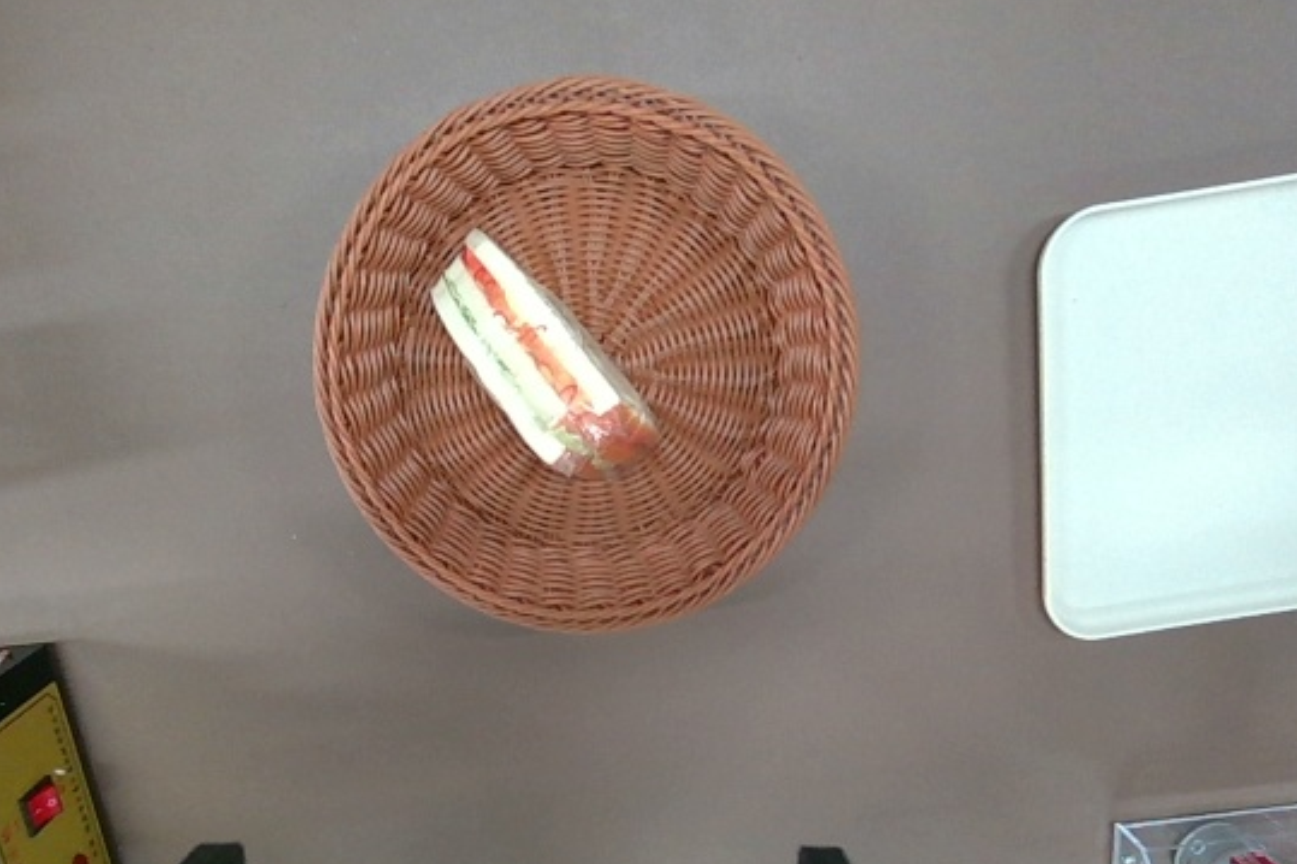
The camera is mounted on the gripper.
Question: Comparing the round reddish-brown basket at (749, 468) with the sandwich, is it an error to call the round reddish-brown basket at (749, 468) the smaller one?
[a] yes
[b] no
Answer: a

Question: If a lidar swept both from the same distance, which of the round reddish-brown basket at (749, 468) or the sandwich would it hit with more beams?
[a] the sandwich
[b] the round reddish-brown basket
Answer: b

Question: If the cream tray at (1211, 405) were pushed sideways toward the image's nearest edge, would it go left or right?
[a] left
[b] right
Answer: b

